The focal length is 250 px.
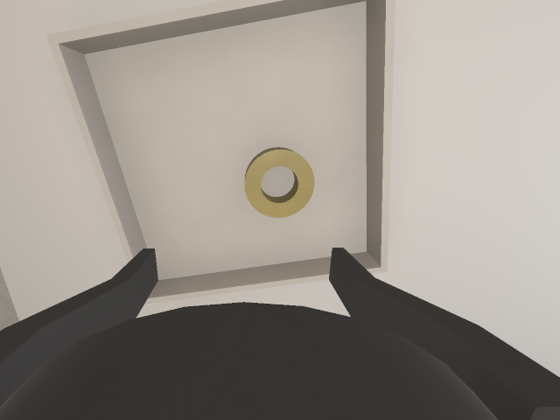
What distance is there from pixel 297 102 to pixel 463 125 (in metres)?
0.15

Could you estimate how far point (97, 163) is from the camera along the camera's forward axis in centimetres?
18.0

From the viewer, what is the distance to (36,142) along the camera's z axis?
19.6 cm

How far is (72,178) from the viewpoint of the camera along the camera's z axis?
0.21 metres

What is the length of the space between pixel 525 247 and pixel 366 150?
8.02 inches

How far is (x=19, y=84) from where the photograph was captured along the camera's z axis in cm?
18.1

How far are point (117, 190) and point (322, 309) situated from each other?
0.801 ft

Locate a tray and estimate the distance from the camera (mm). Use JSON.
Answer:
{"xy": [227, 107], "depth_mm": 207}

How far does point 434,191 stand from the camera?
10.29 inches

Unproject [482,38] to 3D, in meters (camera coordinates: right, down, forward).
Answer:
(0.155, -0.135, 0.222)

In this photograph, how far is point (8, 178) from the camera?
0.663ft

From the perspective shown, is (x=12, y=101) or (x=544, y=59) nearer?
(x=12, y=101)

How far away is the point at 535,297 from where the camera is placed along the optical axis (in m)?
0.32

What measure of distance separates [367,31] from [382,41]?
0.03 meters

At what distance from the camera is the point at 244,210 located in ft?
0.79

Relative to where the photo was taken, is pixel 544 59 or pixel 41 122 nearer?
pixel 41 122

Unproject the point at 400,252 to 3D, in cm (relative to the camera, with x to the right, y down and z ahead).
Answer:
(12.0, 4.4, 28.0)
